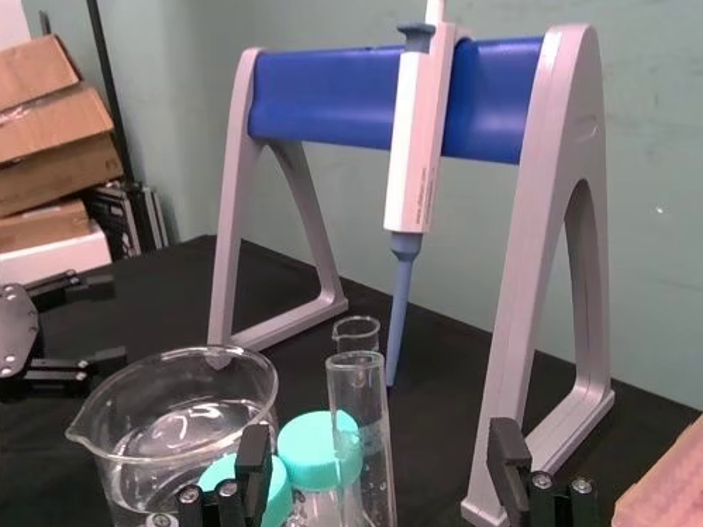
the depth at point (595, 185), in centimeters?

31.6 centimeters

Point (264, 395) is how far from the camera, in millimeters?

293 millimeters

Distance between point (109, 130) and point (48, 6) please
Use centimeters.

72.3 centimeters

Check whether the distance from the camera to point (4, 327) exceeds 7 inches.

yes

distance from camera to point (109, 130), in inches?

67.8 inches

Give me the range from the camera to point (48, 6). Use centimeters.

202.0 centimeters

